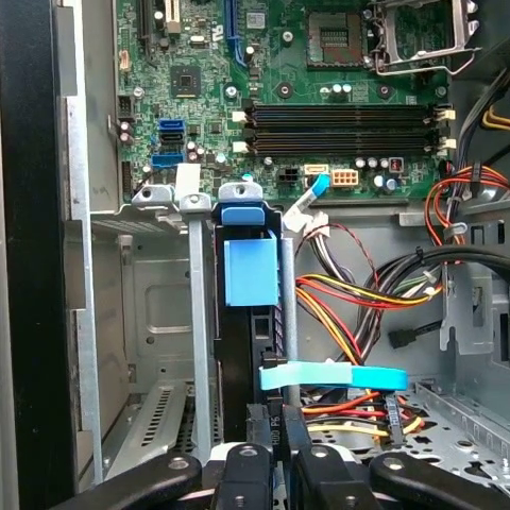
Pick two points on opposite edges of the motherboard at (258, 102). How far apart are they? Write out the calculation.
Real size ≈ 24.1 cm
Edge pixels: (118, 102), (445, 102)
Size in the image = 445 − 118 = 327 px
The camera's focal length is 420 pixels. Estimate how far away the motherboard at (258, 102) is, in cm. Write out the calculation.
Distance from the camera = focal length × real size ÷ size in the image = 420 × 24.1 ÷ 327 = 31.0 cm
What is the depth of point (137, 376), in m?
0.313
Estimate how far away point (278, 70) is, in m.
0.306
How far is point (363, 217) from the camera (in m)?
0.324
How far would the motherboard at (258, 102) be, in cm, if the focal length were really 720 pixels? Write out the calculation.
Distance from the camera = focal length × real size ÷ size in the image = 720 × 24.1 ÷ 327 = 53.1 cm
